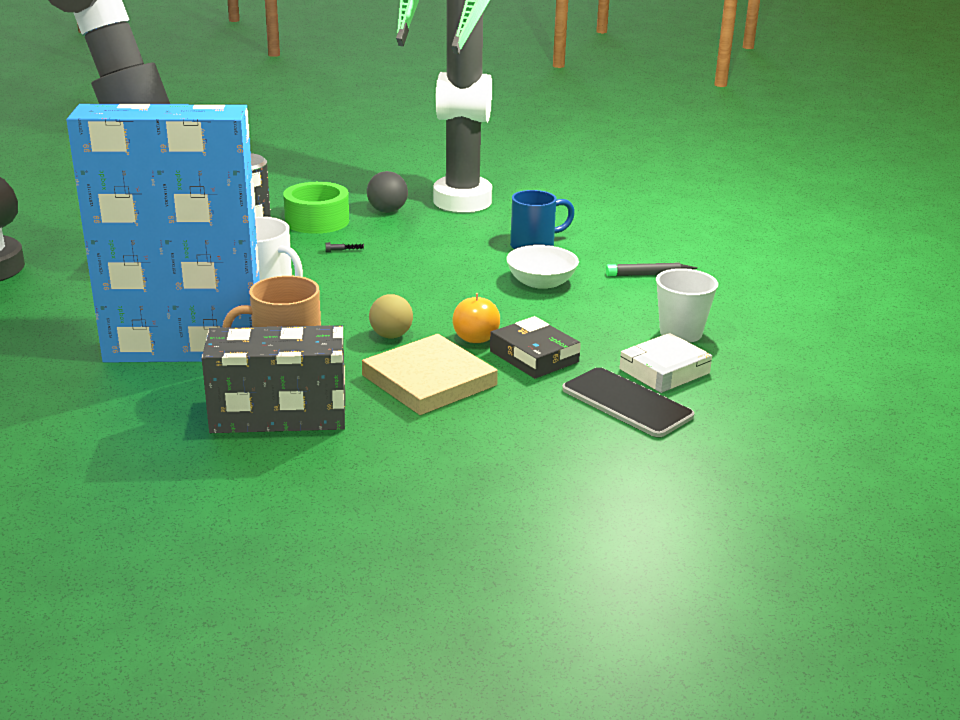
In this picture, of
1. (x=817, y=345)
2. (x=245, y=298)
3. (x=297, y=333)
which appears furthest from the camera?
(x=817, y=345)

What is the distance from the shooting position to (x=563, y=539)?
1.160 meters

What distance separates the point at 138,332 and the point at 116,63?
34.4 cm

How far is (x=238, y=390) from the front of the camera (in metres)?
1.292

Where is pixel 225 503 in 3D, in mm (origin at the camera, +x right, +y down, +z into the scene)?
(-260, 146, 1200)

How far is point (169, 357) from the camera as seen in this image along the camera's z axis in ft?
4.772

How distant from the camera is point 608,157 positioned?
2182 millimetres

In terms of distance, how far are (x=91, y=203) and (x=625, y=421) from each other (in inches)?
26.13

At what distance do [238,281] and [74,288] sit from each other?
0.355 m

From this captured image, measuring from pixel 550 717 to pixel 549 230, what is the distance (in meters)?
0.955

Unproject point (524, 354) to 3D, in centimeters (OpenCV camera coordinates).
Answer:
(5.5, -0.7, 144.3)

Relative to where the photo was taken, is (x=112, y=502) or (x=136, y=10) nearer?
(x=112, y=502)

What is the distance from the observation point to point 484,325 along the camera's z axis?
1488 mm

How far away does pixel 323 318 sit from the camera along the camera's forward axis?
1573 millimetres

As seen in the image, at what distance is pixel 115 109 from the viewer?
1.340 meters

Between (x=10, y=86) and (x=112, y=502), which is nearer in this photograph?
(x=112, y=502)

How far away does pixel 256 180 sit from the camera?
1780 mm
